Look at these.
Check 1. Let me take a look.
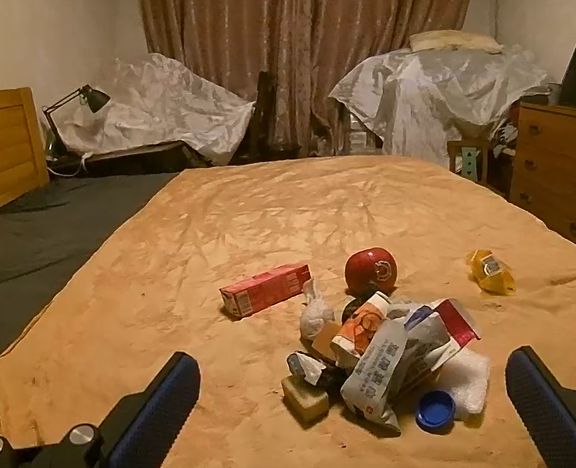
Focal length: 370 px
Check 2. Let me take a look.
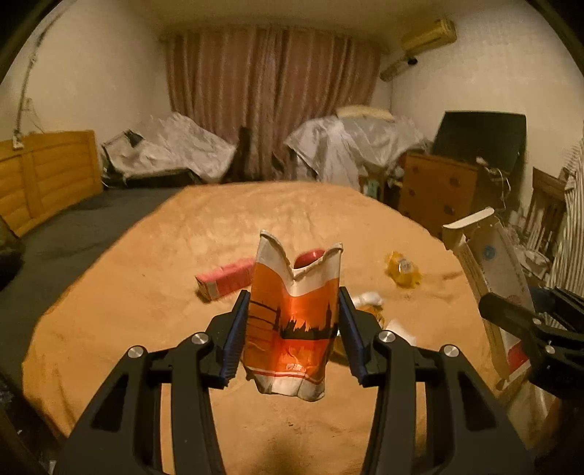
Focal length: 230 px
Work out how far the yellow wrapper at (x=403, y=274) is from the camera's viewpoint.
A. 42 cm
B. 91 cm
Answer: A. 42 cm
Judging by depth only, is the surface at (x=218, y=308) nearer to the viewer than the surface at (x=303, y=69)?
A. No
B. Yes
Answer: B. Yes
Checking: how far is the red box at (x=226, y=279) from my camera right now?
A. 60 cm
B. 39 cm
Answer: B. 39 cm
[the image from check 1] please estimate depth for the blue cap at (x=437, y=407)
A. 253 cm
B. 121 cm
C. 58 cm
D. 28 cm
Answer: D. 28 cm
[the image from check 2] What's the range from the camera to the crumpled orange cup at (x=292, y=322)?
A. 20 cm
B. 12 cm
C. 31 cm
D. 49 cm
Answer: B. 12 cm
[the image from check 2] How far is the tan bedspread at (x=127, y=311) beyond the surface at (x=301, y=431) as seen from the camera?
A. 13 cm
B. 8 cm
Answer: A. 13 cm
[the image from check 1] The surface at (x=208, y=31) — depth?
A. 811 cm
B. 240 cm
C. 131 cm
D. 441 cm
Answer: B. 240 cm
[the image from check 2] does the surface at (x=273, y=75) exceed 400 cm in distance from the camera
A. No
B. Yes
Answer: A. No
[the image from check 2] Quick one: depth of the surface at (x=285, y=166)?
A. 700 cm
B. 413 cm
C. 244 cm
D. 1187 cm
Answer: C. 244 cm
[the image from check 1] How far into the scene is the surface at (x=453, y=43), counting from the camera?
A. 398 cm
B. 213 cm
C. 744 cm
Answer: B. 213 cm
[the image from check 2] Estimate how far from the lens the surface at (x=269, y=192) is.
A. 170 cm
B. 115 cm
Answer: B. 115 cm
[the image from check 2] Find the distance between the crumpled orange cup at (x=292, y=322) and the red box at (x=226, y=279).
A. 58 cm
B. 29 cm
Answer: B. 29 cm
